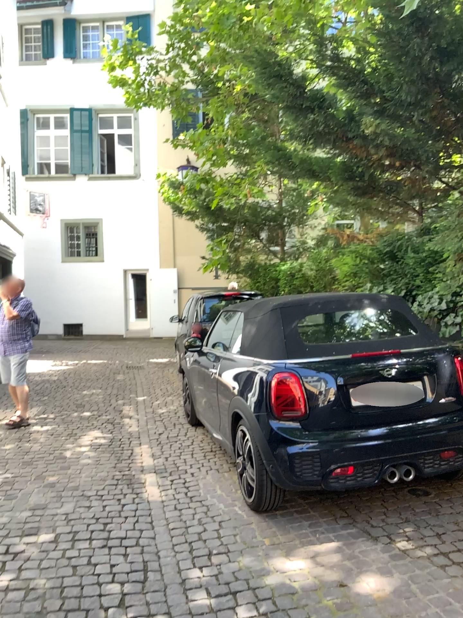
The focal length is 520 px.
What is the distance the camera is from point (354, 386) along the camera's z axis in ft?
10.7

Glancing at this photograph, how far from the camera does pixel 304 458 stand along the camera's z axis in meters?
3.11

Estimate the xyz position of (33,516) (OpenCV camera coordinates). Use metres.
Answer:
(-1.32, 1.39, 3.42)

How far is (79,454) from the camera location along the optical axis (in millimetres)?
4707

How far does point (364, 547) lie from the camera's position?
2859 millimetres

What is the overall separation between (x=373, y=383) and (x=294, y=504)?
1.01 m

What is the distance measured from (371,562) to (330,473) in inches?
21.8

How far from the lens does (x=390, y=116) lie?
469 cm

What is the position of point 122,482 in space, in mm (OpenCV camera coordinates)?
(-854, 1369, 4023)

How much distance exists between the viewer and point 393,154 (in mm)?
4840

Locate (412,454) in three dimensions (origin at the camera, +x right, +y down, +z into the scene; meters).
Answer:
(1.12, 0.91, 3.22)

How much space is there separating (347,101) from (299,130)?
54 centimetres

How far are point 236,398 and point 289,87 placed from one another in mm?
3091

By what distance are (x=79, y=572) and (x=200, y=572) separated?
63cm

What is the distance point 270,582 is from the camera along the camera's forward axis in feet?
8.46

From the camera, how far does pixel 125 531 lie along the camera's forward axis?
10.6ft

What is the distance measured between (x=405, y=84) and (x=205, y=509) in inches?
143

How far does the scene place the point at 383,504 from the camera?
3395 millimetres
